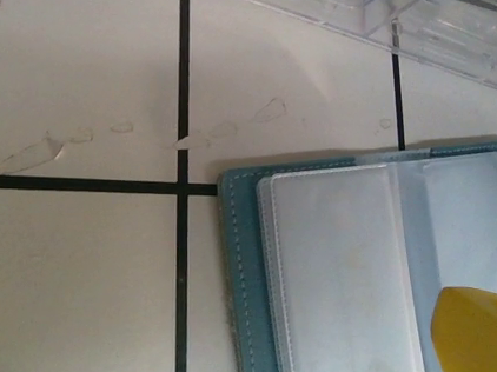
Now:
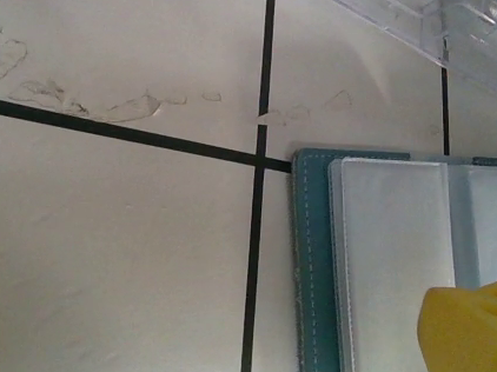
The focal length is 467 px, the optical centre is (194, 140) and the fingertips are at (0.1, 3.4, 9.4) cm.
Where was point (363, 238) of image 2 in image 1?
[300, 257]
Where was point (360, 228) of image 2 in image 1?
[297, 247]
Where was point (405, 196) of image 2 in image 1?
[347, 205]
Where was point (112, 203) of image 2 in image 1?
[16, 257]
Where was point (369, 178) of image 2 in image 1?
[304, 192]
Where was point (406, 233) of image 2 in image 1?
[351, 245]
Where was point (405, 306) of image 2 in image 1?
[353, 321]
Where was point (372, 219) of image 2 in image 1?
[310, 235]
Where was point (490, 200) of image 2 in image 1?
[450, 194]
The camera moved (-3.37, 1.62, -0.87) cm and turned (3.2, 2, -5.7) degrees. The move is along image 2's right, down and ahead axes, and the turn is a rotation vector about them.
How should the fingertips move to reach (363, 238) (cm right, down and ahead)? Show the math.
Same point in image 1: (300, 257)
Lens distortion: small
Corrected for the turn = (300, 257) rotated by (-3.2, -2, 5.7) degrees = (271, 293)
Shift in x = 271 - 363 = -92 px
Pixels from centre = 271 - 194 = 77 px
Depth = (focal length * move right - pixels from centre * move ahead) / shift = (467 * (-3.37) - 77 * (-0.87)) / (-92) = (-1573.79 - (-66.99)) / (-92) = -1506.8 / (-92) = 16.4 cm
Right of the camera = (x - centre x) * depth / focal length = (363 - 194) * 16.4 / 467 = 5.9 cm
Down from the camera = (y - centre y) * depth / focal length = (238 - 140) * 16.4 / 467 = 3.4 cm
From the fingertips = (right, down, depth) - fingertips = (5.9, 3.4, 16.4) - (0.1, 3.4, 9.4) = (5.8, 0.0, 7.0) cm
Between the fingers? no
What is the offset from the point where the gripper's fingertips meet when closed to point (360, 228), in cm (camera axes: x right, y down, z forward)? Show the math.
Same point in image 1: (297, 247)
Lens distortion: small
Corrected for the turn = (297, 247) rotated by (-3.2, -2, 5.7) degrees = (269, 283)
Shift in x = 269 - 360 = -91 px
Pixels from centre = 269 - 194 = 75 px
Depth = (focal length * move right - pixels from centre * move ahead) / shift = (467 * (-3.37) - 75 * (-0.87)) / (-91) = (-1573.79 - (-65.25)) / (-91) = -1508.54 / (-91) = 16.6 cm
Right of the camera = (x - centre x) * depth / focal length = (360 - 194) * 16.6 / 467 = 5.9 cm
Down from the camera = (y - centre y) * depth / focal length = (228 - 140) * 16.6 / 467 = 3.1 cm
From the fingertips = (right, down, depth) - fingertips = (5.9, 3.1, 16.6) - (0.1, 3.4, 9.4) = (5.8, -0.3, 7.2) cm
Between the fingers? no
